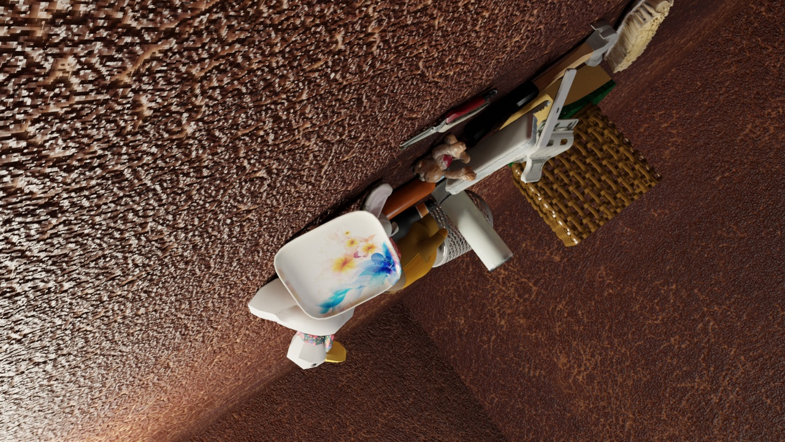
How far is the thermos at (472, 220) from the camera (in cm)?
128.2
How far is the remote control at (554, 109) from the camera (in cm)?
101.2
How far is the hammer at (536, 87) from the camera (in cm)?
102.6
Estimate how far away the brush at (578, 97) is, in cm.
124.3
